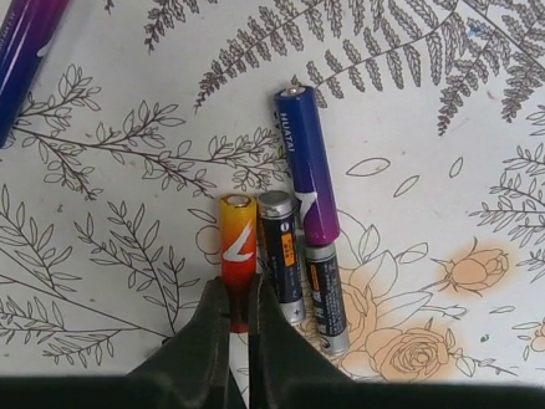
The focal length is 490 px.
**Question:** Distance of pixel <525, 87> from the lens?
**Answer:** Around 13.6 cm

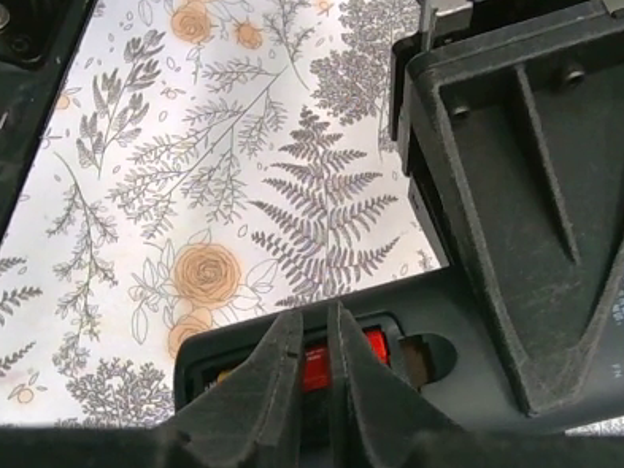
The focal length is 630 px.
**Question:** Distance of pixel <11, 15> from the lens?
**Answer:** Around 38.5 cm

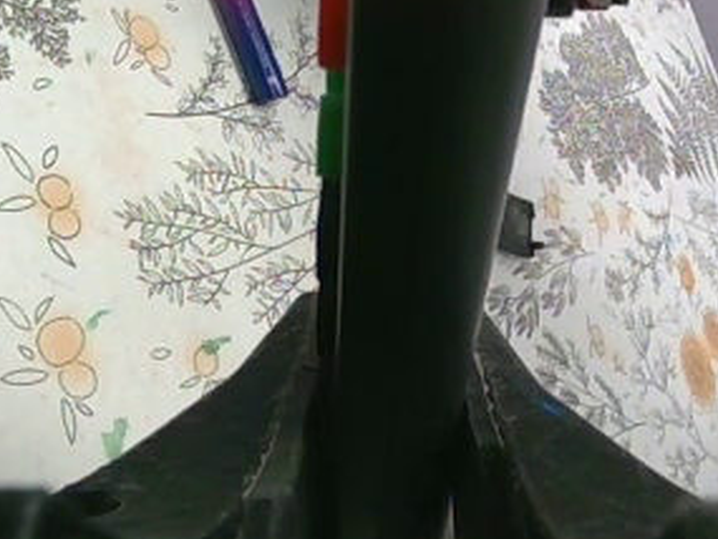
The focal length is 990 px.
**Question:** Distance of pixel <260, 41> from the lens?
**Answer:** Around 30.1 cm

